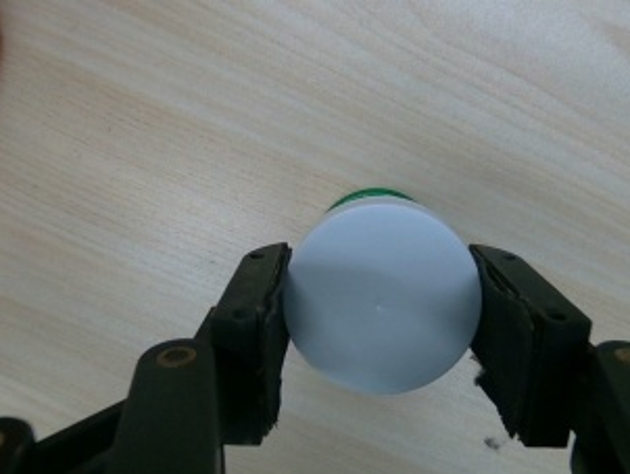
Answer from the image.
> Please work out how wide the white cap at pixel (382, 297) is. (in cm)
approx. 3.9 cm
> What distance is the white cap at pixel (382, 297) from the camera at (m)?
approx. 0.088 m
